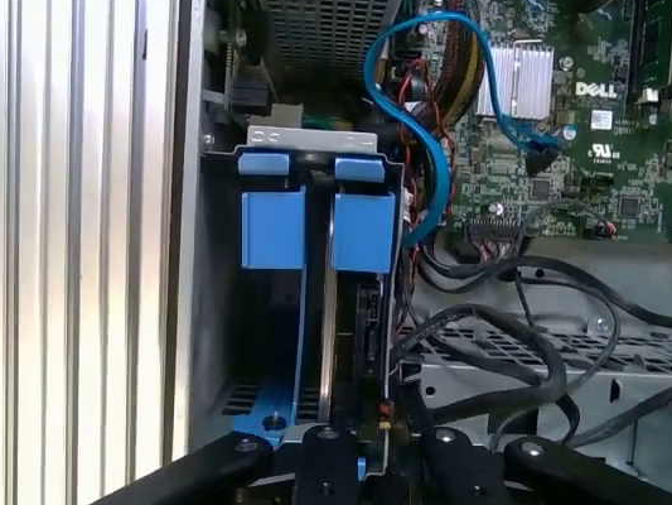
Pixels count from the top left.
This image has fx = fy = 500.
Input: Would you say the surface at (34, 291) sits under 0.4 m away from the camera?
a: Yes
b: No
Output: a
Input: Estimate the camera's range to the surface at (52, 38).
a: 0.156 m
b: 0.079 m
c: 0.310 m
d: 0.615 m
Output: c
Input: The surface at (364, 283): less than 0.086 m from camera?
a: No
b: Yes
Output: a
